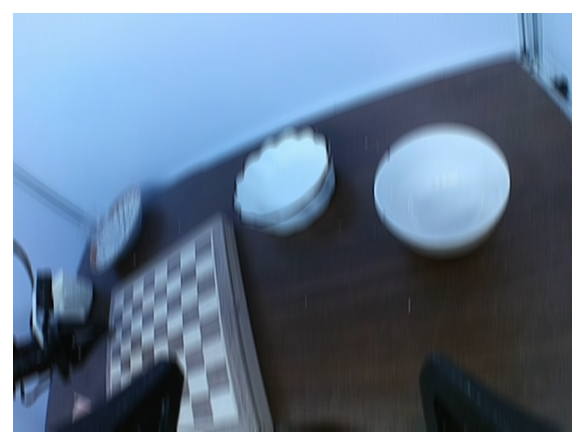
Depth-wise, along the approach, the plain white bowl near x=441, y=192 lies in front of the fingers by 18.6 centimetres.
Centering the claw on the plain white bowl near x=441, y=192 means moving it 13.5 centimetres right and 0.8 centimetres up.
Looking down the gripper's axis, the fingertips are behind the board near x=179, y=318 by 20.1 centimetres.
